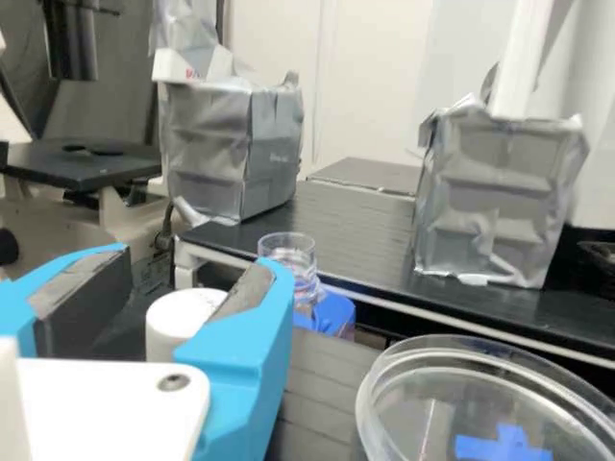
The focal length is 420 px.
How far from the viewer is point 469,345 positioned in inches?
7.41

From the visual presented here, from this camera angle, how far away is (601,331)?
244 millimetres

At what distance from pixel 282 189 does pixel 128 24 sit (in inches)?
39.62

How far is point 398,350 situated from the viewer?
7.04 inches

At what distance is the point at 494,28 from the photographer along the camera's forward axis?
1.264 ft

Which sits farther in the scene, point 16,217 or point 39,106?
point 39,106

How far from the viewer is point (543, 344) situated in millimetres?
243

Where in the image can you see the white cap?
(175, 329)

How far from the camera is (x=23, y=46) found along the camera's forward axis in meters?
0.952

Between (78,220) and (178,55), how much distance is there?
8.13 inches

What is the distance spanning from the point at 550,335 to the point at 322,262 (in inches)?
5.83

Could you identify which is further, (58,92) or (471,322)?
(58,92)

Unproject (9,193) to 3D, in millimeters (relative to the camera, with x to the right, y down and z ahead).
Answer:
(-326, -40, 457)

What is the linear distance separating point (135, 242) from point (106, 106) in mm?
874

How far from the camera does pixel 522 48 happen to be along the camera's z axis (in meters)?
0.257

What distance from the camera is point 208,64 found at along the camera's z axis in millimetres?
374

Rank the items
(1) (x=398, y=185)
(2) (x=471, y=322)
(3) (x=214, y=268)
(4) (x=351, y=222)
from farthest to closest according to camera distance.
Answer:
1. (1) (x=398, y=185)
2. (4) (x=351, y=222)
3. (3) (x=214, y=268)
4. (2) (x=471, y=322)

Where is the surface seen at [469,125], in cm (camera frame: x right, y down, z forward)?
(10.1, -6.7, 27.0)
